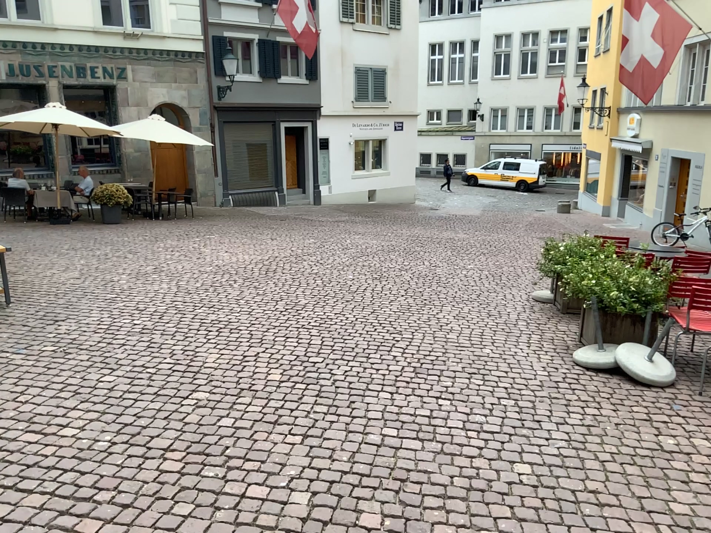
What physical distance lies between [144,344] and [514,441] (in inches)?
117

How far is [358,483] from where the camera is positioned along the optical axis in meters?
2.83

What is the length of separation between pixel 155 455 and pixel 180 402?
67 cm

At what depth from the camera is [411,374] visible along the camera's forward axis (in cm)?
438

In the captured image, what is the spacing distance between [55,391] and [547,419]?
312 cm

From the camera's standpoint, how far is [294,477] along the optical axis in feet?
9.32

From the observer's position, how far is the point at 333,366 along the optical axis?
14.6ft

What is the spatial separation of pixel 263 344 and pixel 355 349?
766 millimetres

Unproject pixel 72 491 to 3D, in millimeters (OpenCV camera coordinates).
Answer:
(-1238, 1003, 2623)

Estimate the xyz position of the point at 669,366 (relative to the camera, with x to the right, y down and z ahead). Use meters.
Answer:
(2.52, 0.78, 4.62)

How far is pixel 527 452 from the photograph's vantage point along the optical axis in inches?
128

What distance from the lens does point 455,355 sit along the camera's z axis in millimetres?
4883

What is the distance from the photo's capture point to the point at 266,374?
4207mm

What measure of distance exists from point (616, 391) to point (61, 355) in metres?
4.10

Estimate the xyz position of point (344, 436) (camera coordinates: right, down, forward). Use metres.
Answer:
(-0.03, 0.95, 3.31)

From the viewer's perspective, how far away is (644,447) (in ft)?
11.1

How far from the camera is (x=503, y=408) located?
152 inches
